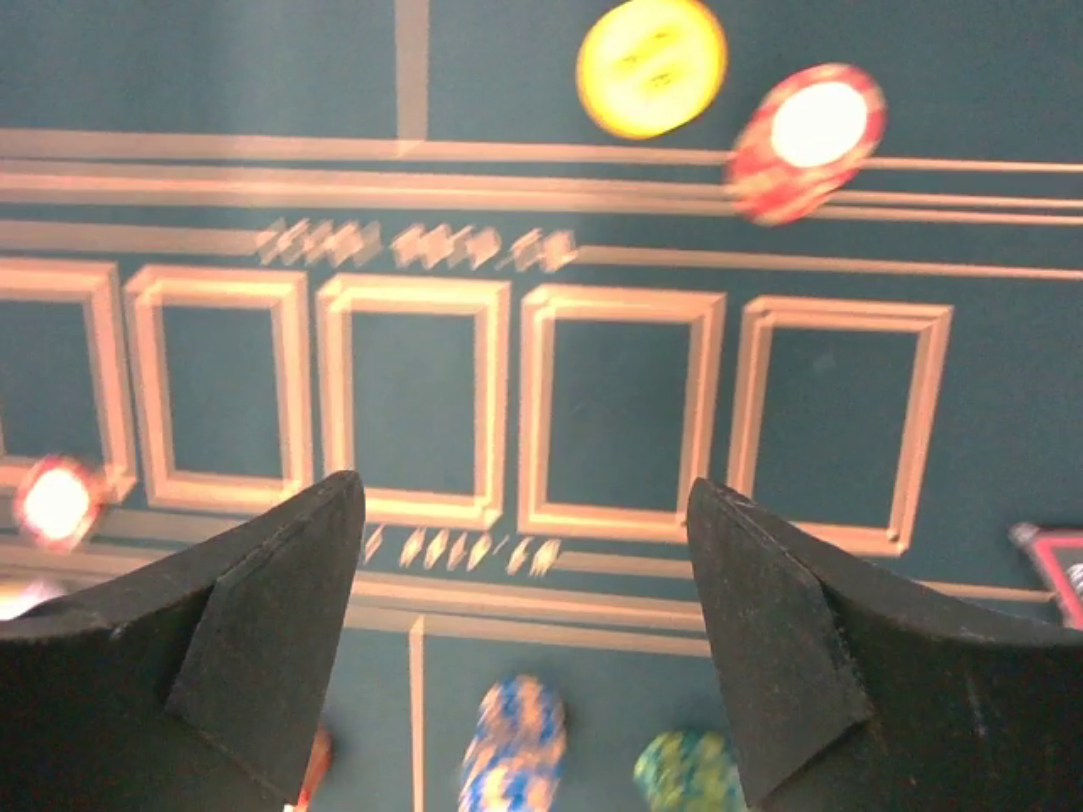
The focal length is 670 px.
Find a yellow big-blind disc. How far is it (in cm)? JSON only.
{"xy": [652, 58], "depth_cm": 25.3}
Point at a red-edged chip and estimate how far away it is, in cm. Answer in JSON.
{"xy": [806, 142], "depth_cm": 24.0}
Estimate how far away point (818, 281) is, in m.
0.270
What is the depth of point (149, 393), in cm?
31.4
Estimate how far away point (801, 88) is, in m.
0.236
